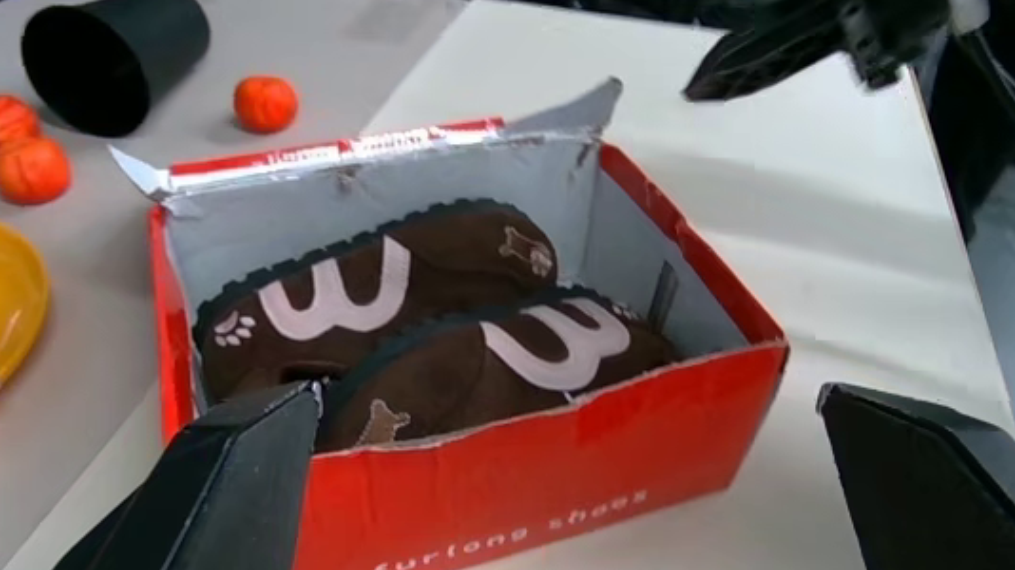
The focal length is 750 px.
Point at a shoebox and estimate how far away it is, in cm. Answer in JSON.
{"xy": [400, 513], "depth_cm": 23.3}
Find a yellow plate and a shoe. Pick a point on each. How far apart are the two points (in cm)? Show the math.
Yellow plate: pixel (2, 284), depth ≈ 36.0 cm
Shoe: pixel (306, 318), depth ≈ 27.5 cm
Offset in the image plane ≈ 17.5 cm
Depth offset = 36.0 − 27.5 = 8.5 cm
Total distance = √(offset in the image plane² + depth offset²) = √(17.5² + 8.5²) = 19.5 cm
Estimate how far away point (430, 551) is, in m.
0.26
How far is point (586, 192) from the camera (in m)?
0.34
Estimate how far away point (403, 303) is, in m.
0.29
